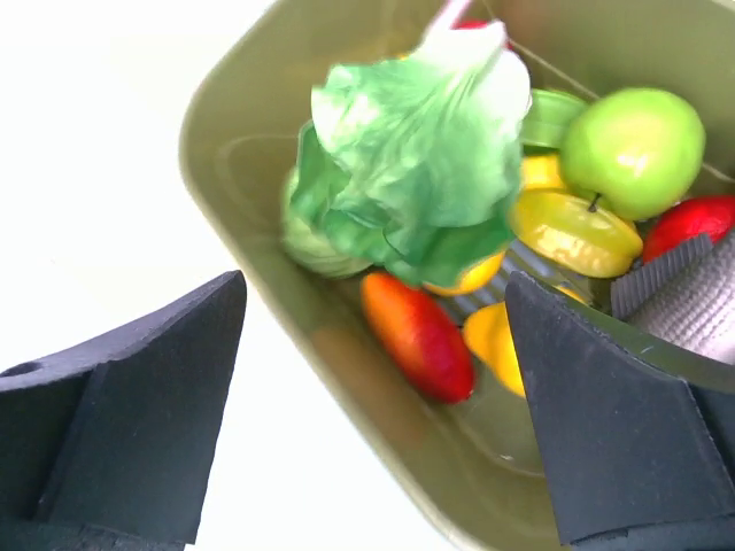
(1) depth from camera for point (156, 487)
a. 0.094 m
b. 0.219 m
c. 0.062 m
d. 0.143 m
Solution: a.
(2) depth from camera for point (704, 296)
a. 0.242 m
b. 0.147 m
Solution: a.
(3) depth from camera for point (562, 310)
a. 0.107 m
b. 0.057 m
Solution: a.
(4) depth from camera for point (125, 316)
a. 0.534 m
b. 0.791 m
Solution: a.
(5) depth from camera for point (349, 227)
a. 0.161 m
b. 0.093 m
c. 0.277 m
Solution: c.
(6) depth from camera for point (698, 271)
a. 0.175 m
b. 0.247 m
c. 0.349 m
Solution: b.
